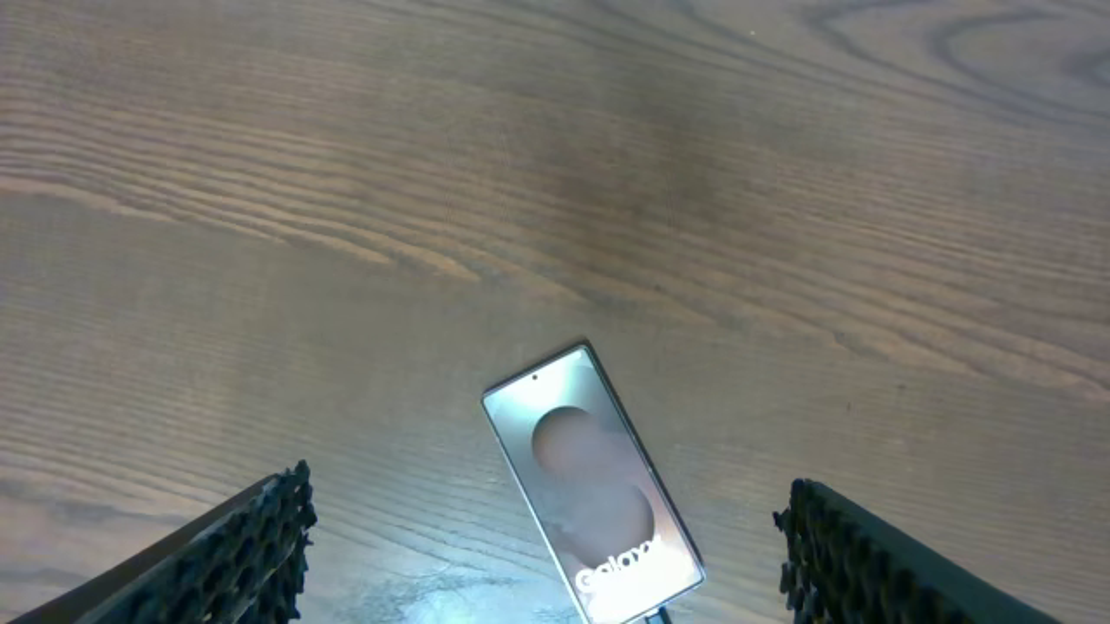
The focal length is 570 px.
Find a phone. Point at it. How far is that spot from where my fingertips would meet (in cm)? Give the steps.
Where the fingertips would meet: at (553, 511), depth ≈ 9.5 cm
Phone: at (621, 548), depth ≈ 35.1 cm
Ahead = object depth - fingertip depth = 35.1 - 9.5 = 25.6 cm
Right of the fingertips ≈ 4.0 cm
Down from the fingertips ≈ 11.4 cm
Total distance = √(ahead² + right² + down²) = √(25.6² + 4.0² + 11.4²) = 28.3 cm
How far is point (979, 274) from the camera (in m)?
0.387
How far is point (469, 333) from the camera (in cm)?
37.7
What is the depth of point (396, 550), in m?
0.352
